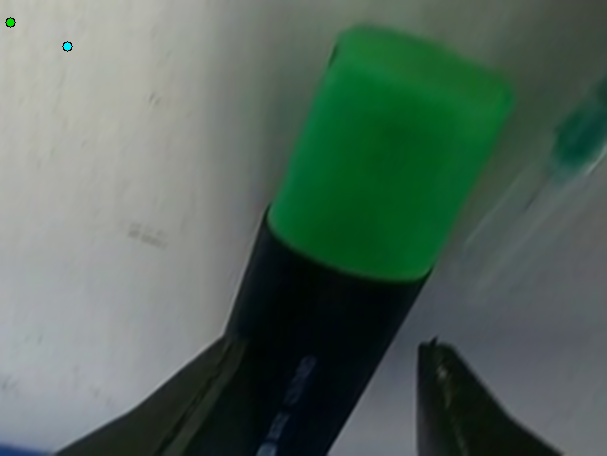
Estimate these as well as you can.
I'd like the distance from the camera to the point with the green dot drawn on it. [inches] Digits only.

5.4

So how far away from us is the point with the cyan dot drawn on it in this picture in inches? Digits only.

5.5

